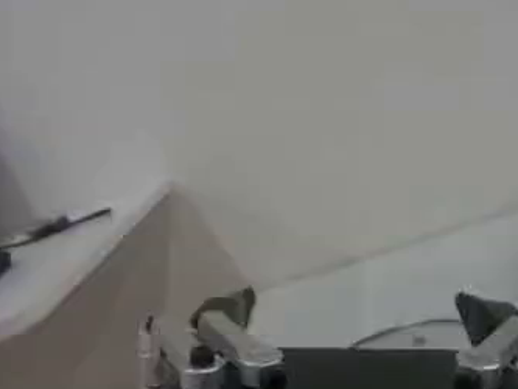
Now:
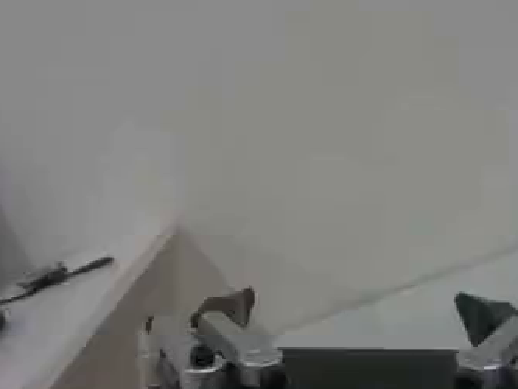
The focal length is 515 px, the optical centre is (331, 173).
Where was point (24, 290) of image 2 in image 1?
[28, 236]
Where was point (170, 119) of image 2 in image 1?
[168, 83]
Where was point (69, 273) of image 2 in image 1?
[70, 222]
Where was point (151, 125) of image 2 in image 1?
[150, 88]
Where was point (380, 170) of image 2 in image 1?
[364, 138]
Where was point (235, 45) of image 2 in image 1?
[231, 15]
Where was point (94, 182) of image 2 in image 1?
[95, 141]
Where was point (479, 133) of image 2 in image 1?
[459, 106]
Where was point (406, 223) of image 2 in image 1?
[388, 189]
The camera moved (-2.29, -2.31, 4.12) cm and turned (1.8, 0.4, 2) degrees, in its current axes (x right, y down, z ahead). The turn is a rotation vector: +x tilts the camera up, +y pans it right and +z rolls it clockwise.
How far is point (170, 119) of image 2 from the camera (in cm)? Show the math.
Same point in image 1: (168, 83)
Lens distortion: small
Without the rotation = (168, 83) rotated by (-1.8, -0.4, -2) degrees = (162, 105)
Shift in y = 105 - 119 = -14 px
Pixels from centre = 105 - 173 = -68 px
Depth = (focal length · move down - pixels from centre · move ahead) / shift = (515 · (-2.31) - (-68) · 4.12) / (-14) = (-1189.65 - (-280.16)) / (-14) = -909.49 / (-14) = 65.0 cm
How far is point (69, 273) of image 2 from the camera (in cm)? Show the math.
Same point in image 1: (70, 222)
Lens distortion: small
Without the rotation = (70, 222) rotated by (-1.8, -0.4, -2) degrees = (67, 248)
Shift in y = 248 - 273 = -25 px
Pixels from centre = 248 - 173 = 75 px
Depth = (focal length · move down - pixels from centre · move ahead) / shift = (515 · (-2.31) - 75 · 4.12) / (-25) = (-1189.65 - 309) / (-25) = -1498.65 / (-25) = 59.9 cm
